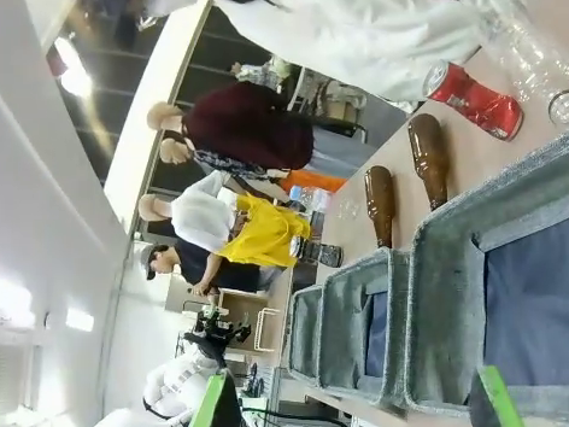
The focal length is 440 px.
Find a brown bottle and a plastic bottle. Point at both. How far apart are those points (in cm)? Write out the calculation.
Brown bottle: at (426, 132), depth: about 66.9 cm
Plastic bottle: at (543, 74), depth: about 46.1 cm
Difference in the image plane: about 11.3 cm
Depth difference = 66.9 - 46.1 = 20.8 cm
Distance = sqrt(difference in the image plane^2 + depth difference^2) = sqrt(11.3^2 + 20.8^2) = 23.7 cm
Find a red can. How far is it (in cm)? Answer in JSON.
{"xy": [494, 112], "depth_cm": 48.8}
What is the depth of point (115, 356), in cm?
508.8
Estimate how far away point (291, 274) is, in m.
2.637
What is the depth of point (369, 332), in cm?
82.7
